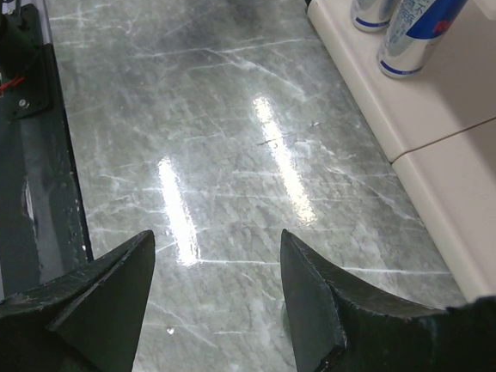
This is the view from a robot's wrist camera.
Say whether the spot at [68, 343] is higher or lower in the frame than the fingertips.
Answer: lower
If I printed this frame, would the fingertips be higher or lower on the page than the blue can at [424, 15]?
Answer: lower
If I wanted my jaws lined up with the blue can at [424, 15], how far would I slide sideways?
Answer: right: 175 millimetres
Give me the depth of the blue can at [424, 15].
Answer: 291 millimetres
